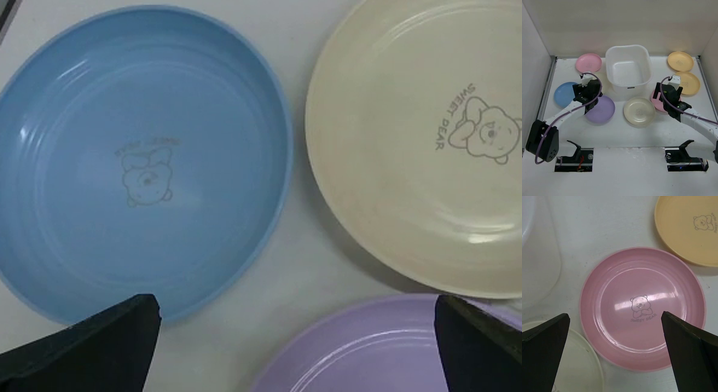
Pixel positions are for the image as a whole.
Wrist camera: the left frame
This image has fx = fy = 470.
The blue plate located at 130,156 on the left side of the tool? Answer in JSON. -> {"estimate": true}
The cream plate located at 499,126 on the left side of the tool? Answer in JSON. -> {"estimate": false}
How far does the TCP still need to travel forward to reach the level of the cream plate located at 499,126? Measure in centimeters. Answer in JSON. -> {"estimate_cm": 14.7}
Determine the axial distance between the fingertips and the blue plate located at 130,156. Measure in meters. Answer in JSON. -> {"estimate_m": 0.158}
